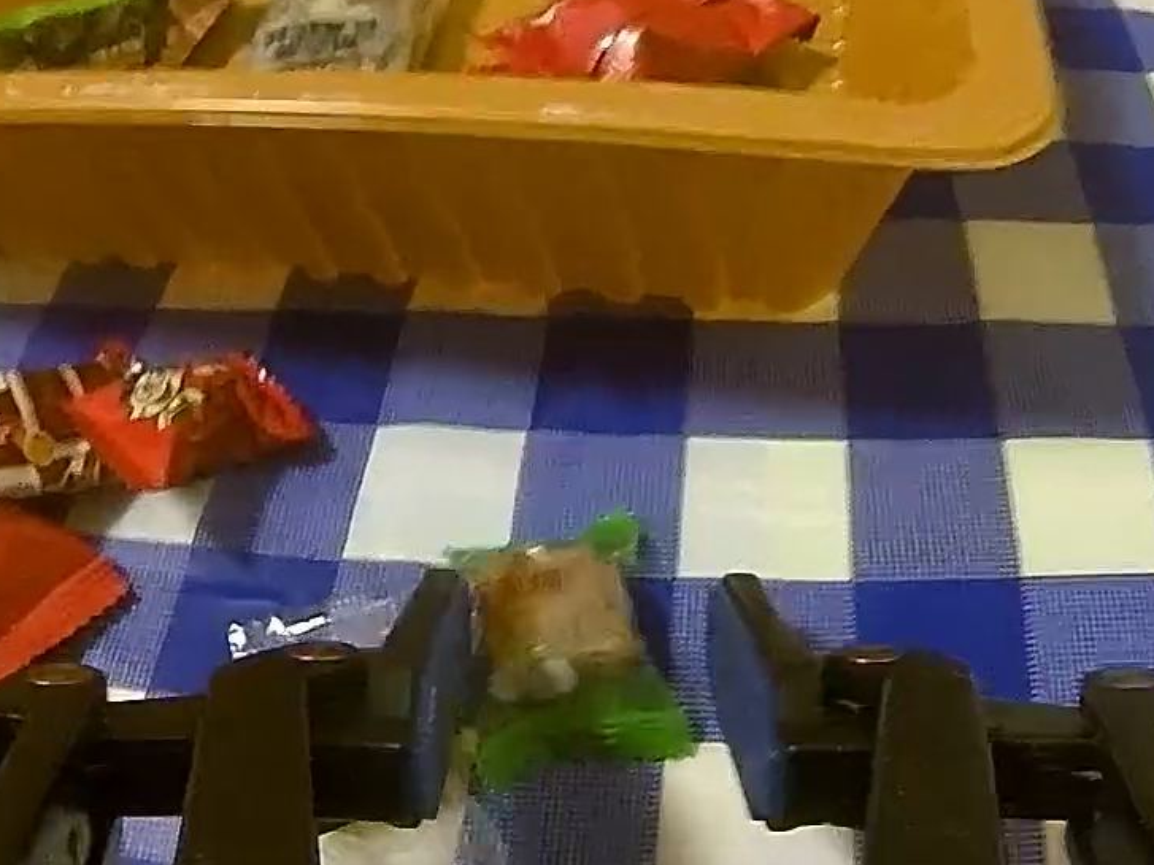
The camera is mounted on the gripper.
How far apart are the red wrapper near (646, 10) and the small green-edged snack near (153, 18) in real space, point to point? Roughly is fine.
12 centimetres
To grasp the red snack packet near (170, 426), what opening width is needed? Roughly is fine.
2 centimetres
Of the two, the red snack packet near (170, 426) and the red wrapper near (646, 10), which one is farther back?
The red wrapper
